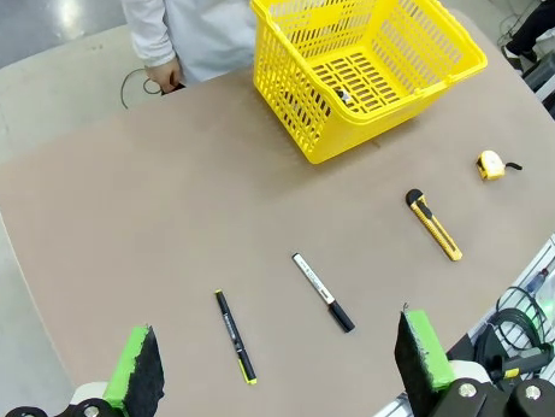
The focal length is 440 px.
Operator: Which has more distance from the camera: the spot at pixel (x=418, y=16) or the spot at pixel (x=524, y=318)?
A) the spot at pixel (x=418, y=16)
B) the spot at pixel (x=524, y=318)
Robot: B
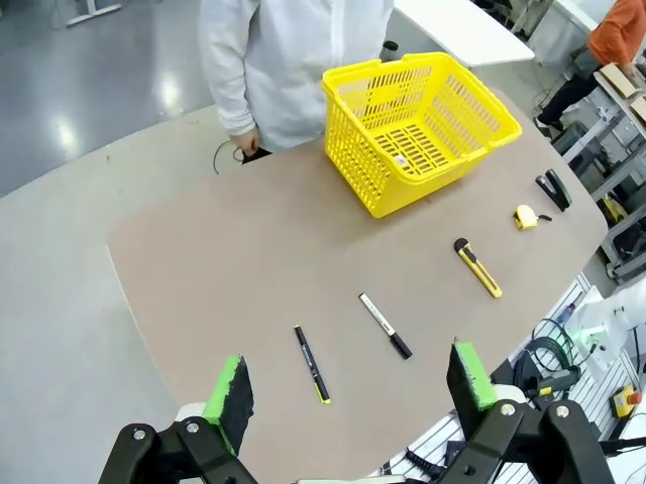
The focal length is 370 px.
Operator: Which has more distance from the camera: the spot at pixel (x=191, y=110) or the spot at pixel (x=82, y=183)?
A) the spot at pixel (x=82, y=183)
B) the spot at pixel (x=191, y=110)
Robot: B
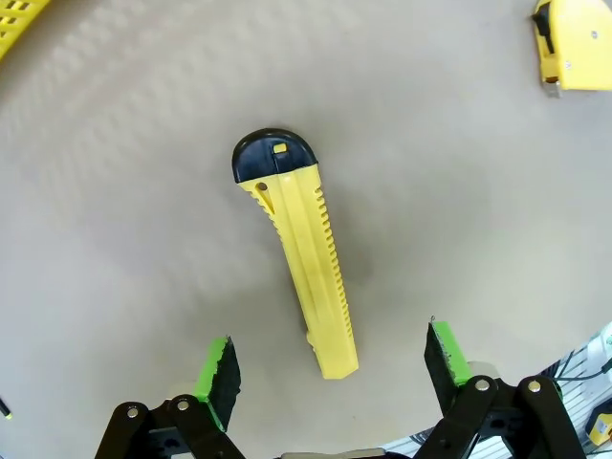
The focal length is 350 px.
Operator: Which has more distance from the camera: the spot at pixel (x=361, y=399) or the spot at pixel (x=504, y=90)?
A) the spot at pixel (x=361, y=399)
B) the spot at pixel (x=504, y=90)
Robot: A
